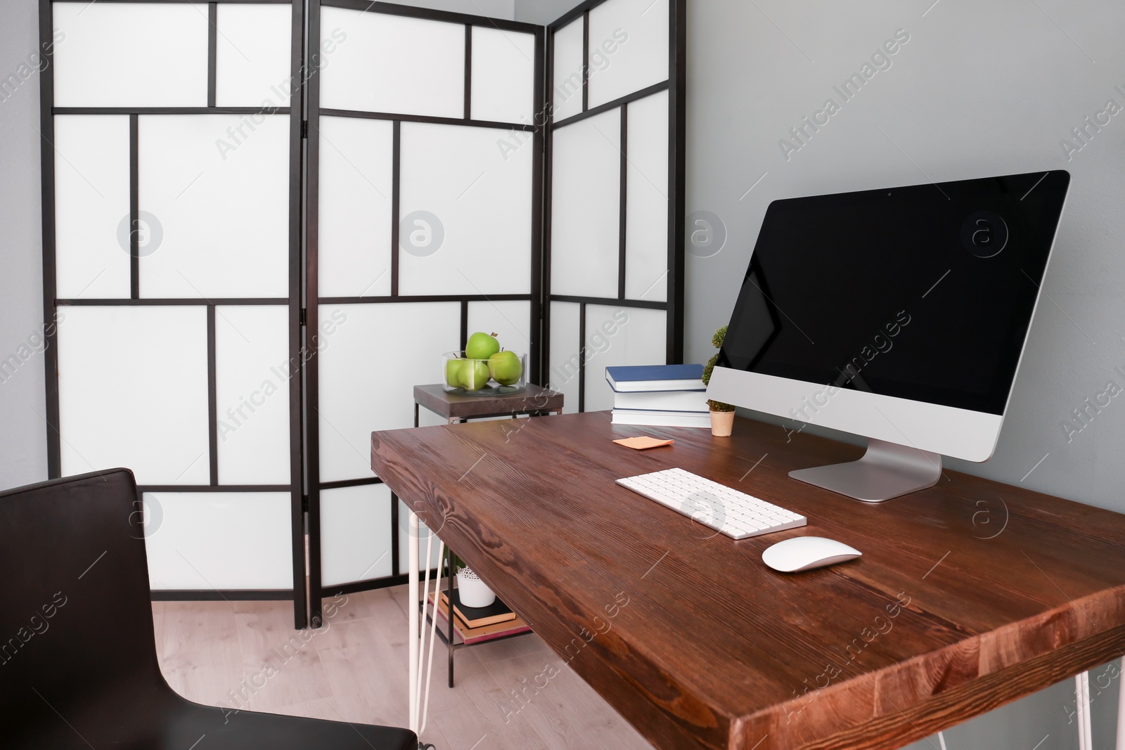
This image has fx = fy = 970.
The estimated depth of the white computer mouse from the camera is 3.3 feet.
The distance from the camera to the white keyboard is 3.9 feet.
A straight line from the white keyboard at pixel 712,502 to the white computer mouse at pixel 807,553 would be 0.7 feet long.
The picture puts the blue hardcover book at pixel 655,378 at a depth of 5.5 feet.
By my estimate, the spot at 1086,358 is 4.1 feet from the camera.
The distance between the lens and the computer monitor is 4.1 feet.
